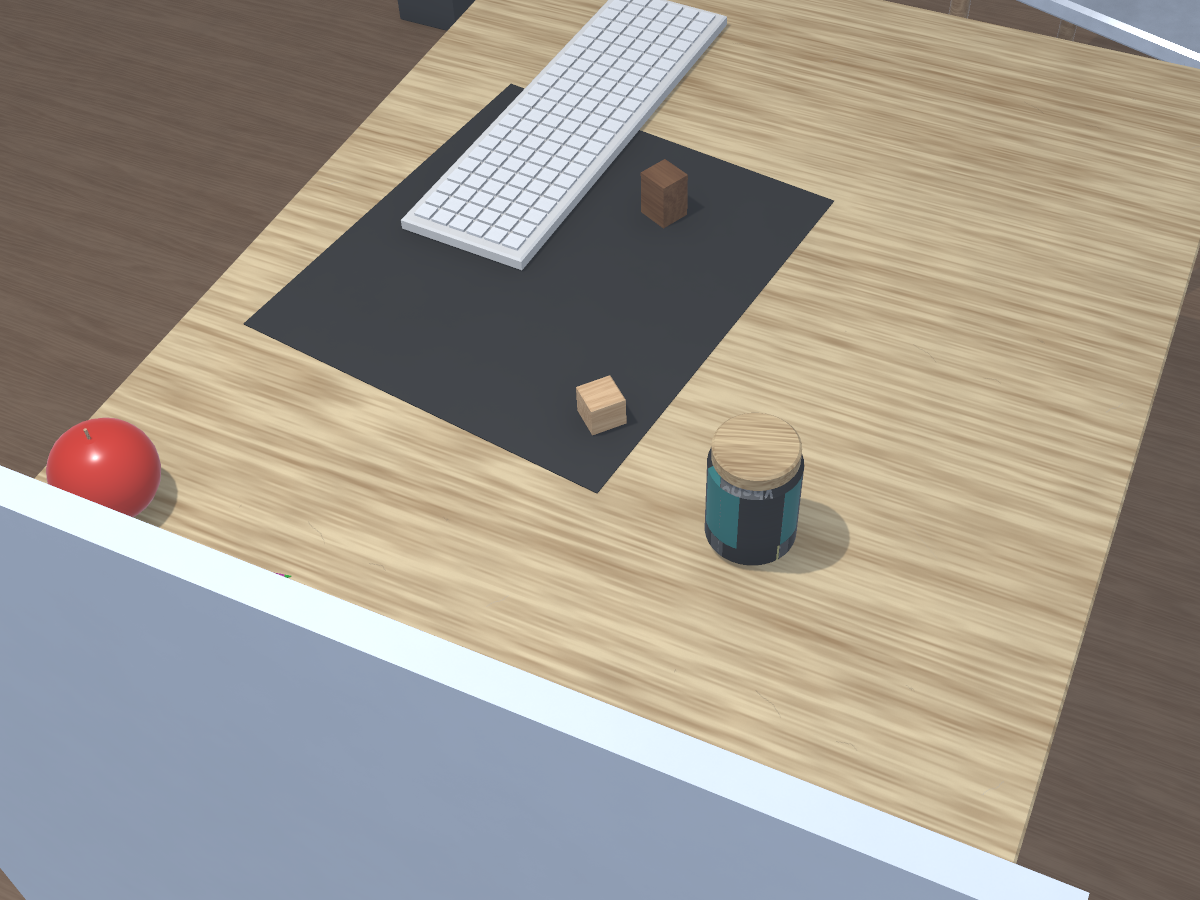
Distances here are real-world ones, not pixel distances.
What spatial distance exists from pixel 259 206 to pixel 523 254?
125.3 cm

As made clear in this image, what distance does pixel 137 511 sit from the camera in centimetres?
110.4

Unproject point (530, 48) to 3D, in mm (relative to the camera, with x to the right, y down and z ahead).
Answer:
(-74, -428, 1532)

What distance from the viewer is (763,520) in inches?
40.65

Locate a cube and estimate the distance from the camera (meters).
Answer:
[601, 405], 1.149 meters

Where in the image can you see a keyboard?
(564, 130)

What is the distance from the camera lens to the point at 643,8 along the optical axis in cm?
154.5

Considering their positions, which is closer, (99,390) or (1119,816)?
(1119,816)

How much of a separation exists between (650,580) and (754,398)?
8.02 inches

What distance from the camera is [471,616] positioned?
1059mm

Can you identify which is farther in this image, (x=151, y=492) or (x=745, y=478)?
(x=151, y=492)

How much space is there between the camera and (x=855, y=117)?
4.709 ft

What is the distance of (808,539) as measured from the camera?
1.095 meters

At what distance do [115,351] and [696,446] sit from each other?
1.335 meters

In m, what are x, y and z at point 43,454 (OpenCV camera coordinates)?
(-0.802, 0.006, 2.070)

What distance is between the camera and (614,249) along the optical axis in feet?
4.319

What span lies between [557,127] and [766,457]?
53.9 centimetres

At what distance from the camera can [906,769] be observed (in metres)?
0.967

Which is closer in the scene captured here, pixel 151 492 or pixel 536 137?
pixel 151 492
